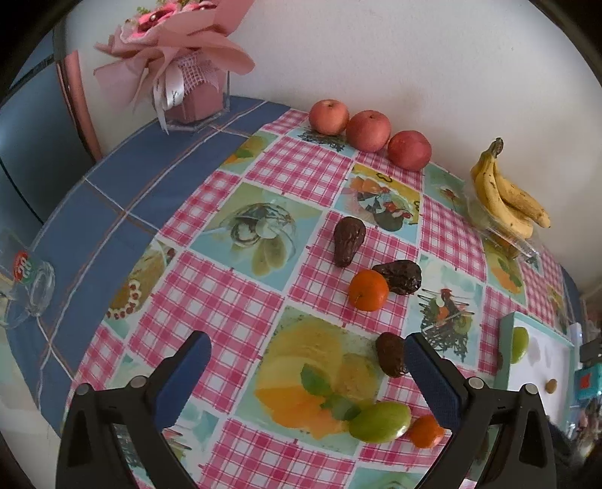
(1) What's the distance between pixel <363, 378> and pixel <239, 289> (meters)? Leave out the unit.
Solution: 0.144
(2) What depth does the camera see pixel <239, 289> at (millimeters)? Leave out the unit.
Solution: 215
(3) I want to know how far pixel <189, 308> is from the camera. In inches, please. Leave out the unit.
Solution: 7.8
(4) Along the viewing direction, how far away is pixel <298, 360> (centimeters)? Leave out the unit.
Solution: 19.1
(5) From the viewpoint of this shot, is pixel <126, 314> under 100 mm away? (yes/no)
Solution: No
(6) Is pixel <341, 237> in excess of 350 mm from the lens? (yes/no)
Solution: No
